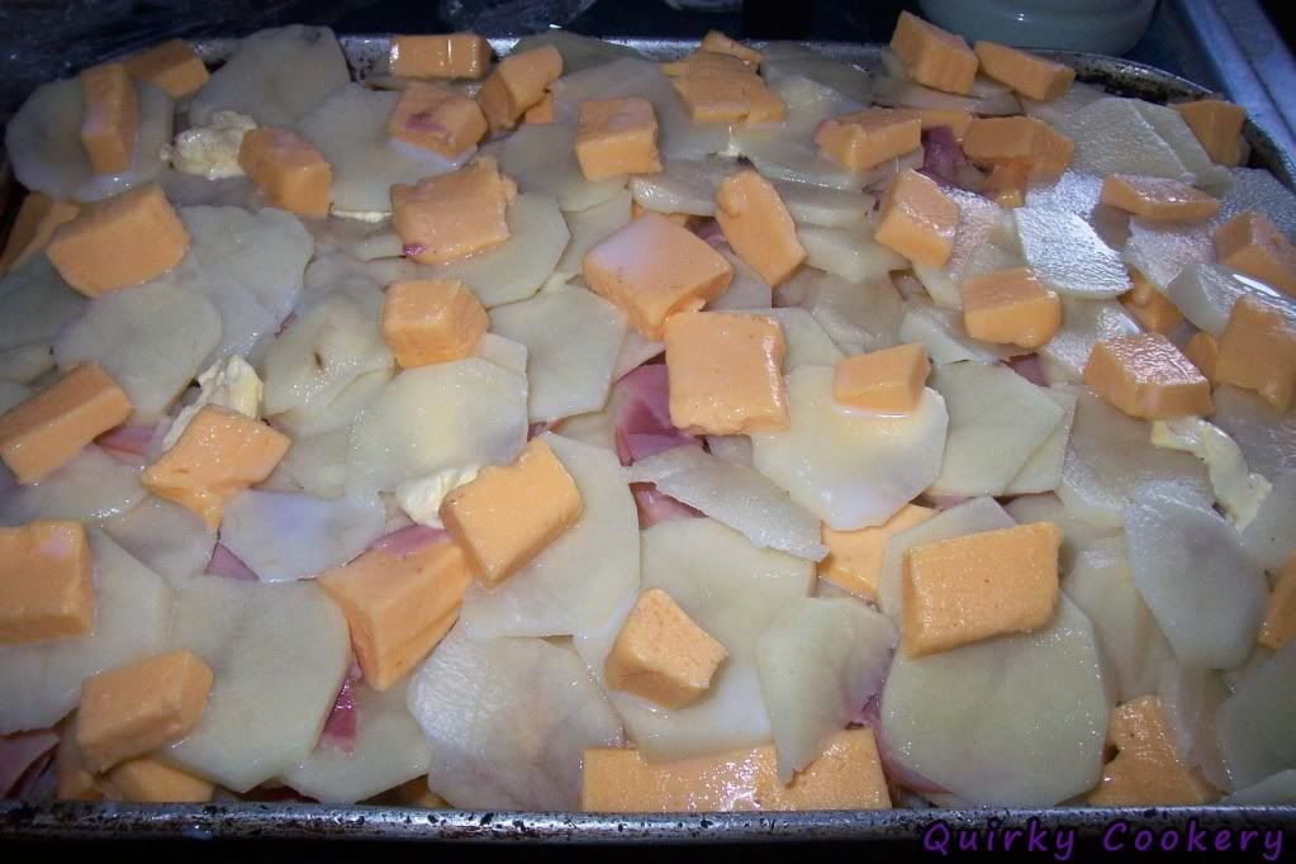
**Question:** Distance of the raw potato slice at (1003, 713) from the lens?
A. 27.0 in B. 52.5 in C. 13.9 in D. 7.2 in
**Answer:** C

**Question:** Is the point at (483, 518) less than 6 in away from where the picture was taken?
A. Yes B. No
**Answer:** B

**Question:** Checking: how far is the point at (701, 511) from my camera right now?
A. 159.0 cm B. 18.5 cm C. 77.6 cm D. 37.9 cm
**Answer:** D

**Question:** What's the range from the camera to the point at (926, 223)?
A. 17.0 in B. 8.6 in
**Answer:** A

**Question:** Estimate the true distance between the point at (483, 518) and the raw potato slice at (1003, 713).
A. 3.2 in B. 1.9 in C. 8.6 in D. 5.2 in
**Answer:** D

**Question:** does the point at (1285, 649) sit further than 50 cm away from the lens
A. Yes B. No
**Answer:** B

